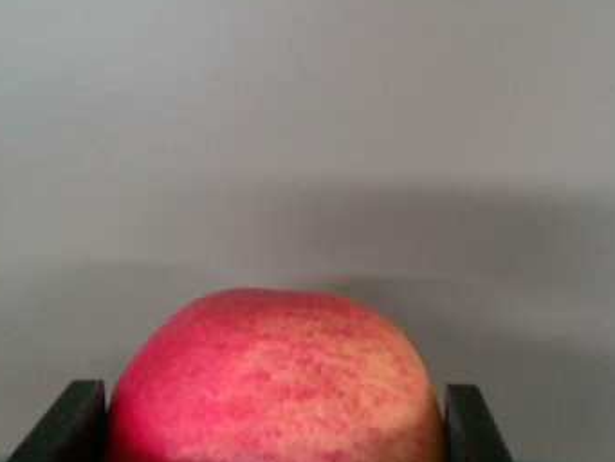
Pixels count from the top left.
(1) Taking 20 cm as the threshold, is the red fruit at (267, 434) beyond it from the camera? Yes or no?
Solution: No
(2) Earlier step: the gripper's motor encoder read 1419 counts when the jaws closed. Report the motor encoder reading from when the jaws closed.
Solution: 1419 counts
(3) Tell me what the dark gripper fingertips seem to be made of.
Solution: Black rubber or plastic
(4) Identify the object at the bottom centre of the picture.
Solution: It is a red and yellow fruit that looks like an apple.
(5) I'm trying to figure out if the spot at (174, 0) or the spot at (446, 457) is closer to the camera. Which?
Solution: The spot at (446, 457)
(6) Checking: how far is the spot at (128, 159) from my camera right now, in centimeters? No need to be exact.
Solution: 23 cm
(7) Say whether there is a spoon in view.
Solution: No, there isn't.
